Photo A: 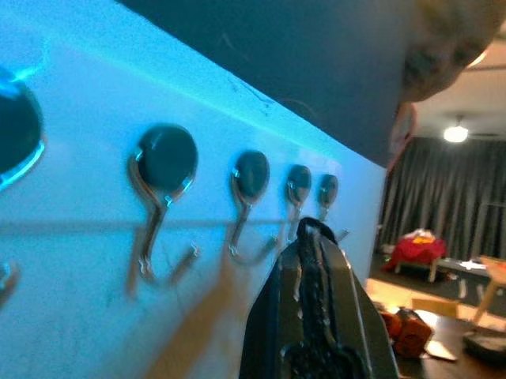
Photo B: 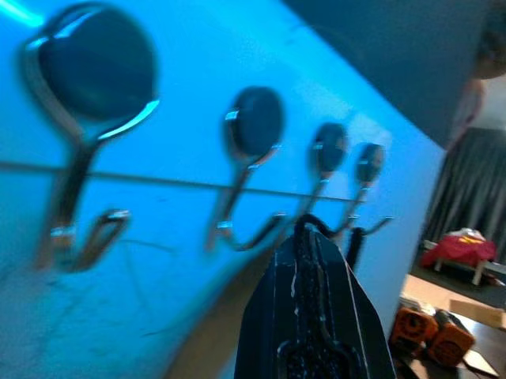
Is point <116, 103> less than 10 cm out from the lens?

Yes

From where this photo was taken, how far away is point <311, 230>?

9.7 cm

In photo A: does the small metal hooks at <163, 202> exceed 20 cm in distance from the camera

No

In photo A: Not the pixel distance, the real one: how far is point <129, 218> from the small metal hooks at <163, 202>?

1.0 cm

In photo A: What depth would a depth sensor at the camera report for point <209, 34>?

10.7 cm

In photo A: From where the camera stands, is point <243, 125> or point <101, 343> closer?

Point <101, 343>

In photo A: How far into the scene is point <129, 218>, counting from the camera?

8.3 cm

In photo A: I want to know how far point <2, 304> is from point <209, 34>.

9.3 cm

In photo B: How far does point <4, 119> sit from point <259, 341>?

6.2 cm

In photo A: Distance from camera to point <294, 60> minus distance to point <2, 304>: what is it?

9.7 cm

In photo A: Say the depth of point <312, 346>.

6.6 cm

